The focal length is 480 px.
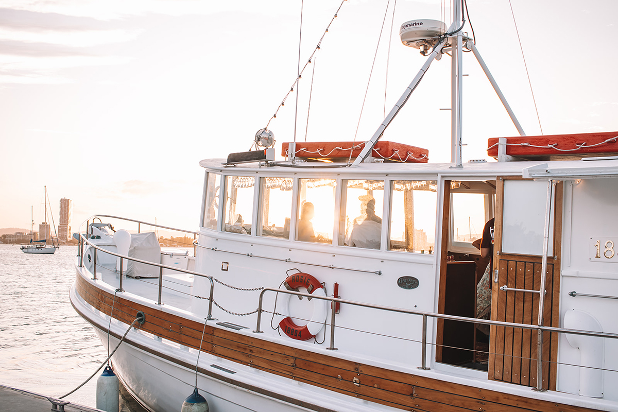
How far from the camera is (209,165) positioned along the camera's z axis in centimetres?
685

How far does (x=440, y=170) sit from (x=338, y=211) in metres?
1.27

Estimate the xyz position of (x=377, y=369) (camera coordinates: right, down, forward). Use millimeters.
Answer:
(646, 1537, 4547)

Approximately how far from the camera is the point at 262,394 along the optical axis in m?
5.09

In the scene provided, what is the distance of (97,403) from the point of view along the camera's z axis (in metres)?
6.95

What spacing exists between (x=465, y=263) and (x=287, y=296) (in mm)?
2105

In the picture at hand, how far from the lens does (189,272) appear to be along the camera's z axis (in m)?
5.88

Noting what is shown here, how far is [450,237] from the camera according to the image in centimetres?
712

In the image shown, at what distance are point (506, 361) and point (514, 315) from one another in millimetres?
418

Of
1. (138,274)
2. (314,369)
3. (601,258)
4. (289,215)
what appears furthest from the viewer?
(138,274)

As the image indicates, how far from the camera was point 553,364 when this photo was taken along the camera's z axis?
418 centimetres

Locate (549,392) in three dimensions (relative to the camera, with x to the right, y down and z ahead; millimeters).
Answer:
(1928, 1491, 3873)

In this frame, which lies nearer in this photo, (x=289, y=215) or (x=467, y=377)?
(x=467, y=377)

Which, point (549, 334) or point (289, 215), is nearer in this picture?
point (549, 334)

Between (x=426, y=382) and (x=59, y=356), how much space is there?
12.9 m

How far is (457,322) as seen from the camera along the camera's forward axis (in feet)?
18.0

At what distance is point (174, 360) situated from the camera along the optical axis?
604 cm

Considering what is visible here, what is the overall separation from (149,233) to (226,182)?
15.2 ft

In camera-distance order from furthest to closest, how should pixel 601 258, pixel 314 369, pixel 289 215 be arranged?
pixel 289 215, pixel 314 369, pixel 601 258

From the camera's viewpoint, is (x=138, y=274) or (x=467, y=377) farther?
(x=138, y=274)

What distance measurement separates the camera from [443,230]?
16.3 ft

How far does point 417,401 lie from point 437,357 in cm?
74

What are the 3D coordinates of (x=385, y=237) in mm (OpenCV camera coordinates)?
(831, 342, 5223)
